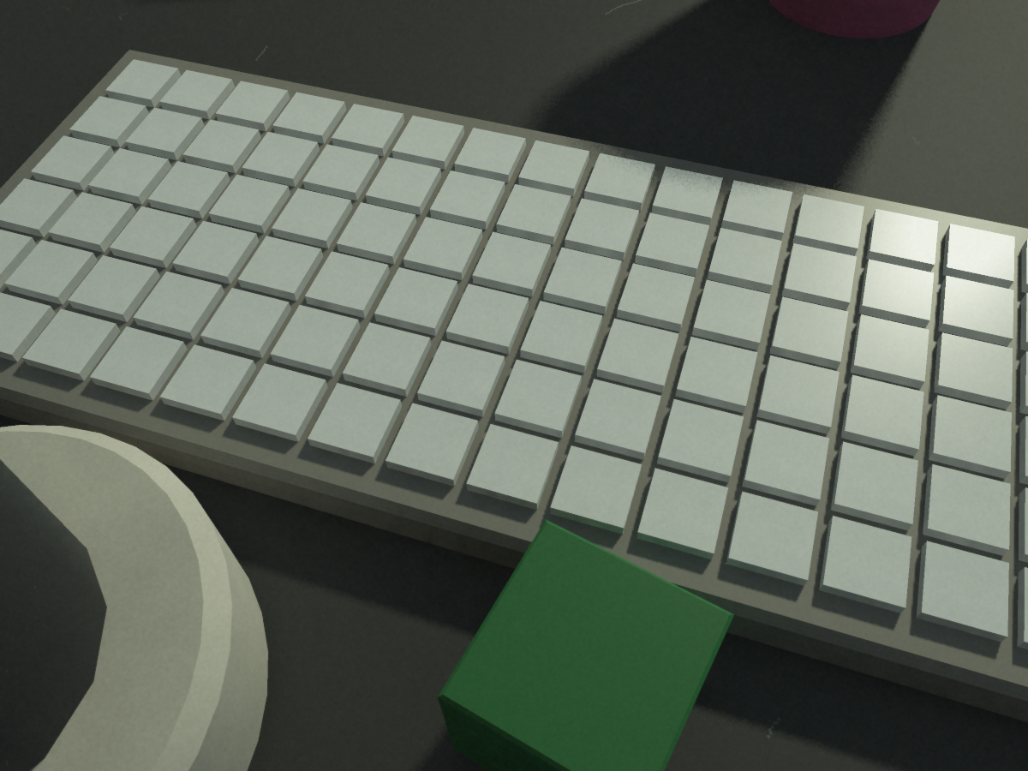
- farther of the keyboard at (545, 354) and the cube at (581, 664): the keyboard
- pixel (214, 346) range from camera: 22.1 cm
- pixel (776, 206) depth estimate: 24.1 cm
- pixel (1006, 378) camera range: 20.8 cm
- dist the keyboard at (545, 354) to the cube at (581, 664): 8.3 cm
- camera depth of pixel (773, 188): 24.5 cm
